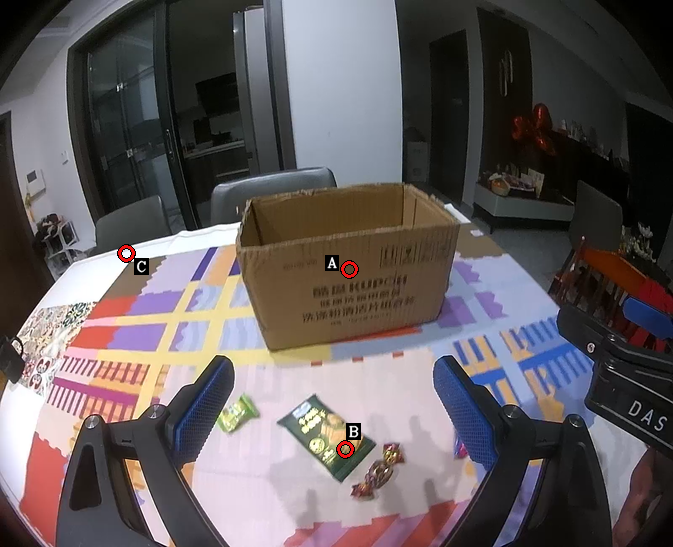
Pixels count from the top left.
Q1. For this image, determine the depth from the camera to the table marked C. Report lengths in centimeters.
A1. 63.3 centimetres

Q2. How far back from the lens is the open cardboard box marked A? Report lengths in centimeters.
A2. 25.6 centimetres

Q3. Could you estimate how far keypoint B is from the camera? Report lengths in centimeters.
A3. 21.0 centimetres

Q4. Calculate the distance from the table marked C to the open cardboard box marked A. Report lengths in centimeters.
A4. 78.7 centimetres

